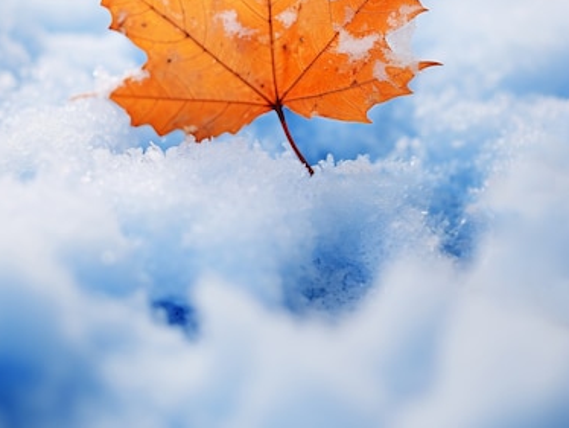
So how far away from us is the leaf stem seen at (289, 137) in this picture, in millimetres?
It's 246 mm away.
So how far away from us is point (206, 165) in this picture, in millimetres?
It's 233 mm away.
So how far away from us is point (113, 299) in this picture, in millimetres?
It's 206 mm away.
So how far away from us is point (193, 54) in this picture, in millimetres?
It's 240 mm away.
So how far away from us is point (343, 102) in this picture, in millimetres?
It's 247 mm away.
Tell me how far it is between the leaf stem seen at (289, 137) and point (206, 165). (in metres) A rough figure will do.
Somewhere around 0.02 m.
